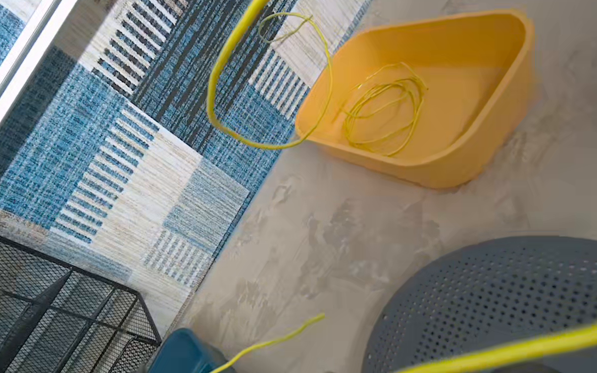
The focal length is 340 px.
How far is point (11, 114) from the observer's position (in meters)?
0.381

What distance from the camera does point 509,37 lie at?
0.368 metres

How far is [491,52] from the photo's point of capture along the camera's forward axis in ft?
1.307

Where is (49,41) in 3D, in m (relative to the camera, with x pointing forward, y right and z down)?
(0.355, -0.292, -0.160)

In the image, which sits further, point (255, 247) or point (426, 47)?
point (255, 247)

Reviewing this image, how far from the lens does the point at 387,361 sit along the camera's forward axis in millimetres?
256

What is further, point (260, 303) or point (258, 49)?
point (258, 49)

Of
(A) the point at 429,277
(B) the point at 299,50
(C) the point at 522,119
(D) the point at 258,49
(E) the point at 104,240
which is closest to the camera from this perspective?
(A) the point at 429,277

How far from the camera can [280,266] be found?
466 millimetres

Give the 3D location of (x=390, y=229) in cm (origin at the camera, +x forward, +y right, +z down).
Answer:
(39.2, 9.4, 4.4)

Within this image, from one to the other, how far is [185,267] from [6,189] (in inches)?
11.53

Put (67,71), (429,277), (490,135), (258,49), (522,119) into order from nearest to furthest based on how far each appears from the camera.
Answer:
(429,277) → (490,135) → (522,119) → (67,71) → (258,49)

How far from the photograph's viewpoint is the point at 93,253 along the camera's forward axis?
480mm

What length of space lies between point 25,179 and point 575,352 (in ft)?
1.844

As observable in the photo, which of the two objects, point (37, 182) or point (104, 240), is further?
point (104, 240)

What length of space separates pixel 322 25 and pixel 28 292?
0.638 m

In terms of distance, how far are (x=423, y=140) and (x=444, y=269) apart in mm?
190

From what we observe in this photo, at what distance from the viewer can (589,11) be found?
15.14 inches

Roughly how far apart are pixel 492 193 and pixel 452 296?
13.2 centimetres

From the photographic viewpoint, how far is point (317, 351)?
1.214 ft

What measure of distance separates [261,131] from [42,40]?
0.350m

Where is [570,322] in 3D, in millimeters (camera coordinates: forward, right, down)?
(215, 143, 70)

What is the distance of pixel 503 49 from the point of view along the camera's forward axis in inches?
15.12
